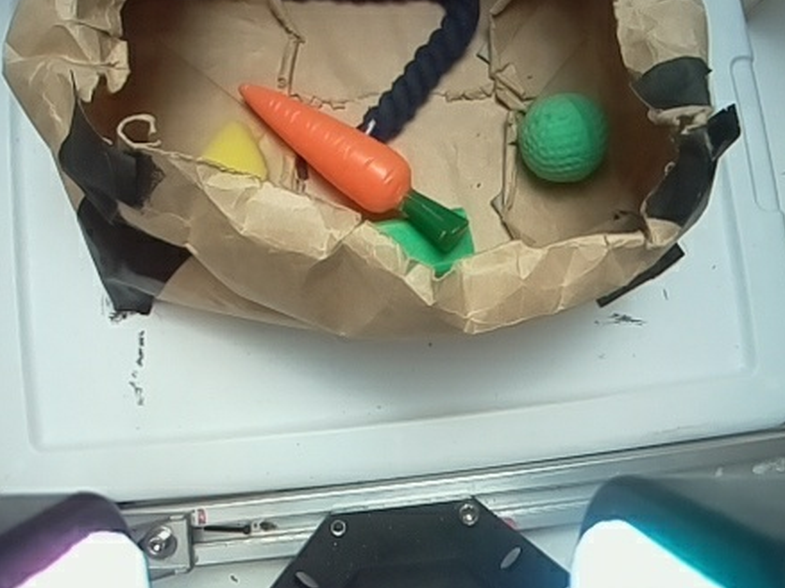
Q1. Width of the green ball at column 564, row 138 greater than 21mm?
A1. yes

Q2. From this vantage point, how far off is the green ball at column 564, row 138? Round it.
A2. The camera is 10in from the green ball at column 564, row 138.

